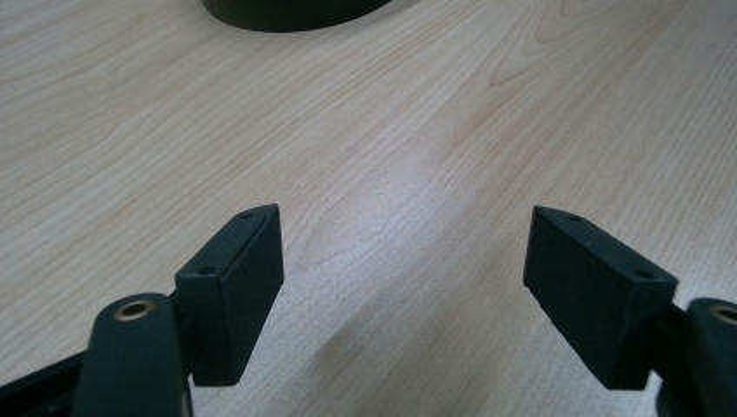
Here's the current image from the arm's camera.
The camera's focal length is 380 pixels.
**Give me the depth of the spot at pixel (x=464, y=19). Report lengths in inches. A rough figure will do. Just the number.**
9

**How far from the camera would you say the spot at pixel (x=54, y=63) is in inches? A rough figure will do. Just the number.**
9

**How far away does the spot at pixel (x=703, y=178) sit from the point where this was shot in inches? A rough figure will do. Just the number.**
6

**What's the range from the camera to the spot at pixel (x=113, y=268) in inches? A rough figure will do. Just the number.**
6

